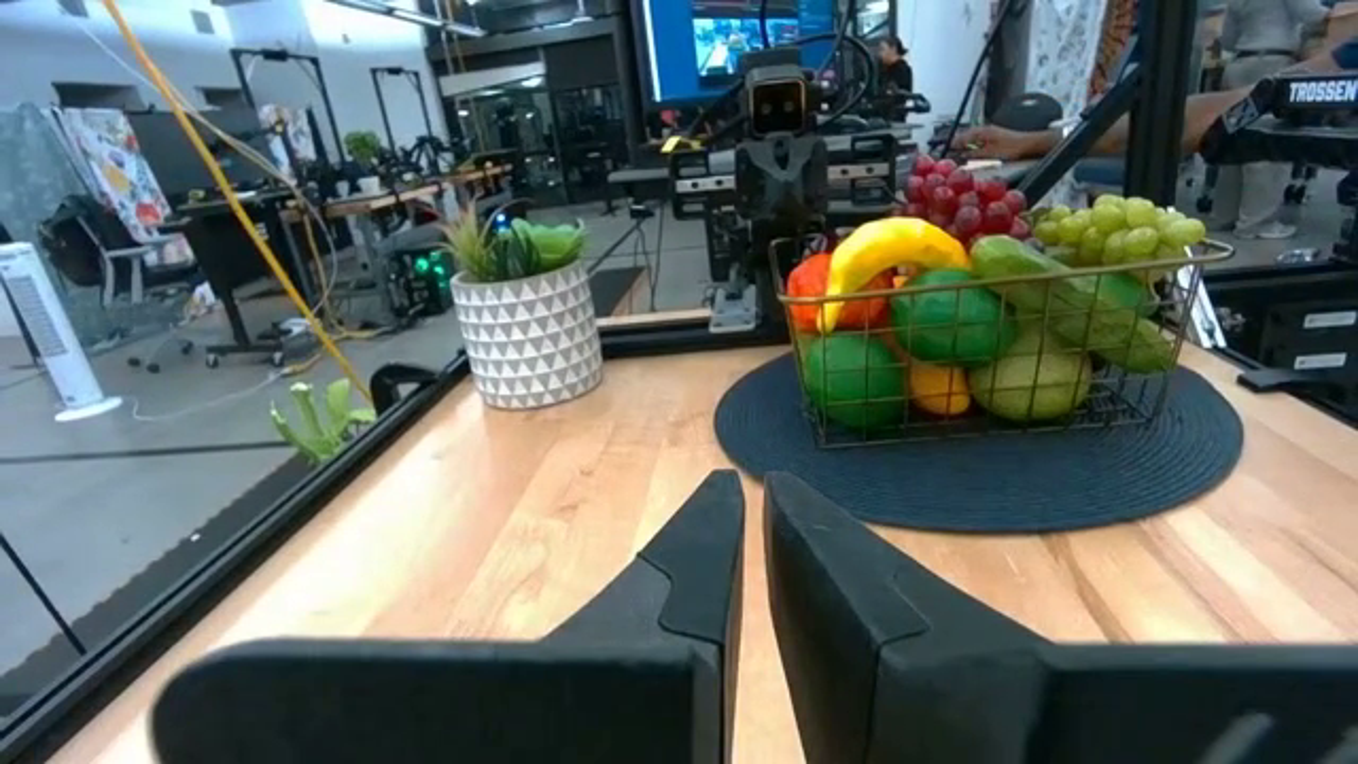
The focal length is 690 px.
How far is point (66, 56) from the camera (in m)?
4.473
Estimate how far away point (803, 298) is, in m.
0.458
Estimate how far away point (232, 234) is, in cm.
436.3
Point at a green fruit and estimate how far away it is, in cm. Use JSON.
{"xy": [851, 368], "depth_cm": 47.1}
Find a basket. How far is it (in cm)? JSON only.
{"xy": [1021, 353], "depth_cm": 45.9}
